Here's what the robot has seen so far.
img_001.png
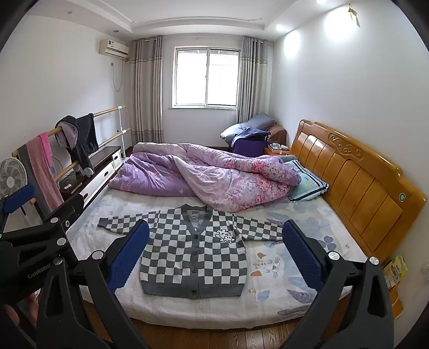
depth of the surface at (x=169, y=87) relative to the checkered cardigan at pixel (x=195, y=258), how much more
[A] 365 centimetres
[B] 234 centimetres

B

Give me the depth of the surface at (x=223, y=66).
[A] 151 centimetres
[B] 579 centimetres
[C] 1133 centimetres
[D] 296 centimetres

D

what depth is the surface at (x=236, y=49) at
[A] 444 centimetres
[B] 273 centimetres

B

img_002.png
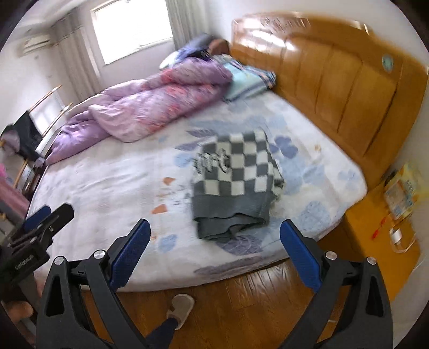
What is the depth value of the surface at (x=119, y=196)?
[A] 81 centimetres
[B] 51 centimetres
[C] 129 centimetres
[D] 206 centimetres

B

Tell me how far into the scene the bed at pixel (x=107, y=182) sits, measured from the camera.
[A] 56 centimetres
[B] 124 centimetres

A

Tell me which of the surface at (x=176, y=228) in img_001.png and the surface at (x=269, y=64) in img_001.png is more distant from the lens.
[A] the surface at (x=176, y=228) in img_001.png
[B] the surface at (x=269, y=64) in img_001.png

B

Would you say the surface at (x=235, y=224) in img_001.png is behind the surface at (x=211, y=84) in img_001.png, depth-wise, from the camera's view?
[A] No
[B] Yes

A

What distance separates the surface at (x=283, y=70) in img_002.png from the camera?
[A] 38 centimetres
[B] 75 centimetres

B

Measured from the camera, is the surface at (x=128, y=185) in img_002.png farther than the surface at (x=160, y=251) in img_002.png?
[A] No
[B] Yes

B

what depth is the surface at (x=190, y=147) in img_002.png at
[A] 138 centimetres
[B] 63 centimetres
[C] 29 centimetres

B

